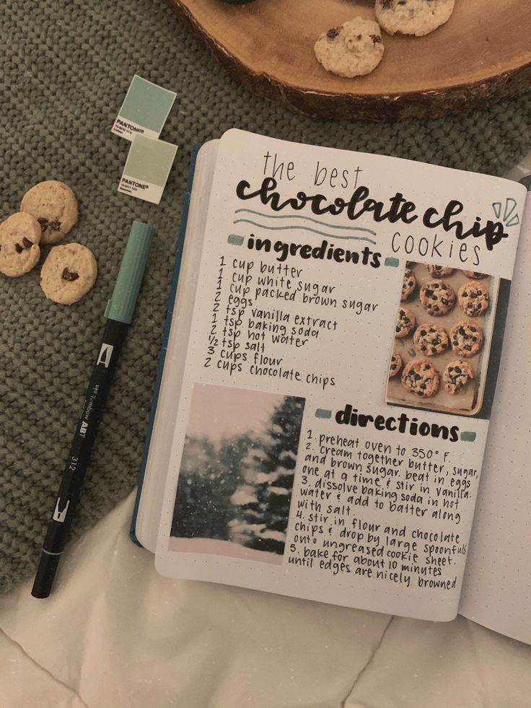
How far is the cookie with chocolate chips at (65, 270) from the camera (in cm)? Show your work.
Opposite edges: (69, 243), (69, 306)
True span across the line of sight ≈ 4.5 cm
Apparent span = 306 − 243 = 63 px
Focal length ≈ 570 px
Depth = focal length × true span ÷ apparent span = 570 × 4.5 ÷ 63 = 40.7 cm
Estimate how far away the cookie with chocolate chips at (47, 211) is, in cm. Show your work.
Opposite edges: (32, 187), (65, 236)
True span across the line of sight ≈ 4.4 cm
Apparent span = √((65 − 32)² + (236 − 187)²) = 59 px
Depth = focal length × true span ÷ apparent span = 570 × 4.4 ÷ 59 = 42.5 cm
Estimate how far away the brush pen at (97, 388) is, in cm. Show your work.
Opposite edges: (145, 225), (36, 597)
True span across the line of sight ≈ 27.7 cm
Apparent span = √((145 − 36)² + (597 − 225)²) = 388 px
Depth = focal length × true span ÷ apparent span = 570 × 27.7 ÷ 388 = 40.7 cm
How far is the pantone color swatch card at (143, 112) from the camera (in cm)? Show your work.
Opposite edges: (155, 84), (129, 141)
True span across the line of sight ≈ 4.8 cm
Apparent span = √((155 − 129)² + (141 − 84)²) = 63 px
Depth = focal length × true span ÷ apparent span = 570 × 4.8 ÷ 63 = 43.4 cm
